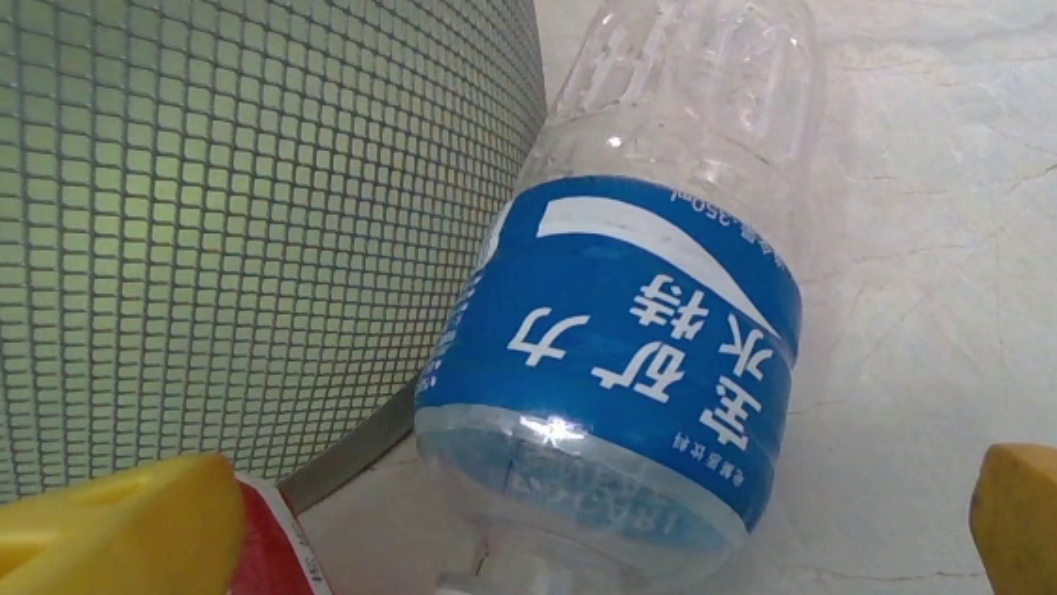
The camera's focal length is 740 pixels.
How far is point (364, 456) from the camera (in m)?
0.17
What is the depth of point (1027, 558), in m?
0.08
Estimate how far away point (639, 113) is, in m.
0.15
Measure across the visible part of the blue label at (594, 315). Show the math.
Physical size ≈ 5.6 cm
Edge pixels: (477, 273), (789, 386)
Apparent size = √((789 - 477)² + (386 - 273)²) = 332 px
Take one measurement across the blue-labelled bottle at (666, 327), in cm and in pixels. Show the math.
Physical size ≈ 5.8 cm
Edge pixels: (466, 291), (796, 351)
Apparent size = √((796 - 466)² + (351 - 291)²) = 335 px
